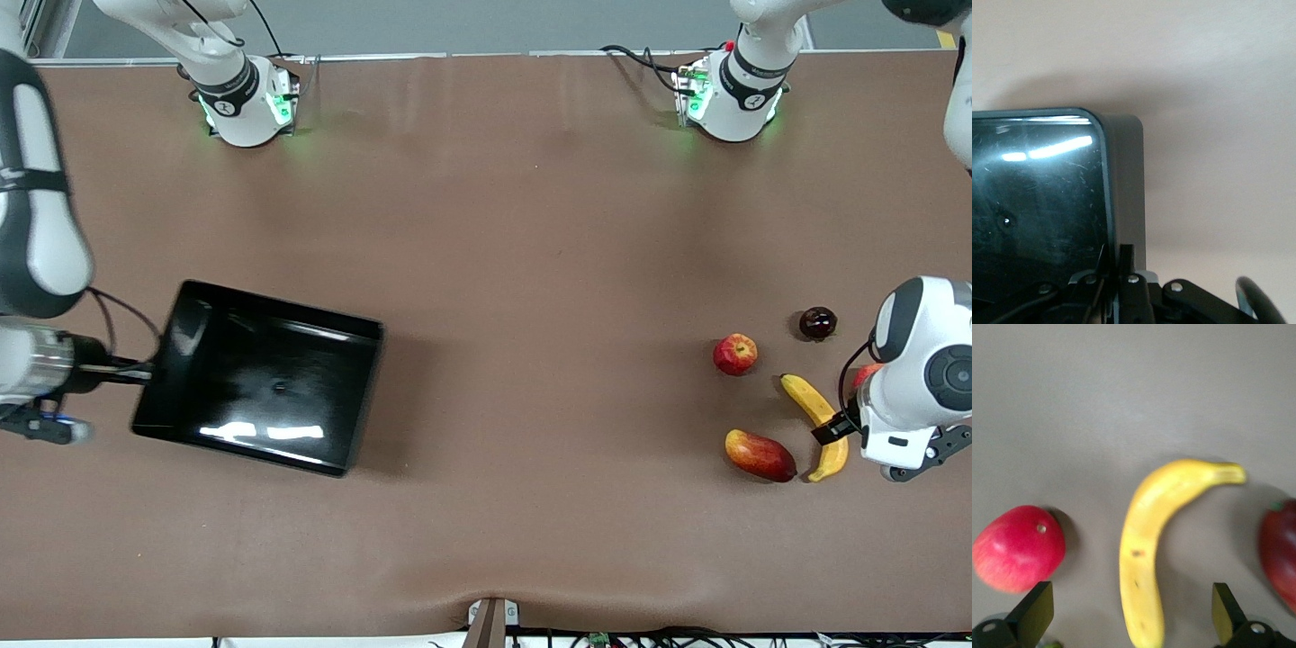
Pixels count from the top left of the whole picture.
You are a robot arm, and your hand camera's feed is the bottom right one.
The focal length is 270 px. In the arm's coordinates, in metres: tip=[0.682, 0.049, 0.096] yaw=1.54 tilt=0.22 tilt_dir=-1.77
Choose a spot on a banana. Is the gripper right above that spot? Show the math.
Banana: at (1154, 547)
Spot straight below the gripper: (1155, 563)
Error right in the image ≈ 0.001 m
Error up in the image ≈ 0.013 m
Image right, in the arm's axes = (cos(yaw), sin(yaw)) = (cos(1.54), sin(1.54)) = (0.031, 1.000)
Image up, in the arm's axes = (-sin(yaw), cos(yaw)) = (-1.000, 0.031)
Move = error right * image right + error up * image up = 0.001 * (0.031, 1.000) + 0.013 * (-1.000, 0.031) = (-0.013, 0.001) m
Target = tip + move = (0.682, 0.049) + (-0.013, 0.001) = (0.669, 0.050) m
Distance to move = sqrt((-0.013)^2 + 0.001^2) = 0.013 m
Lined up (within 0.02 m)? 0.013 < 0.02, so yes
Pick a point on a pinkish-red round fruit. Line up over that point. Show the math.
Pinkish-red round fruit: at (1018, 547)
Spot straight below the gripper: (1155, 563)
Error right in the image ≈ -0.110 m
Error up in the image ≈ 0.017 m
Image right, in the arm's axes = (cos(yaw), sin(yaw)) = (cos(1.54), sin(1.54)) = (0.031, 1.000)
Image up, in the arm's axes = (-sin(yaw), cos(yaw)) = (-1.000, 0.031)
Move = error right * image right + error up * image up = -0.110 * (0.031, 1.000) + 0.017 * (-1.000, 0.031) = (-0.020, -0.109) m
Target = tip + move = (0.682, 0.049) + (-0.020, -0.109) = (0.662, -0.060) m
Distance to move = sqrt((-0.020)^2 + (-0.109)^2) = 0.111 m
Already lined up (within 0.02 m)? 0.111 >= 0.02, so no
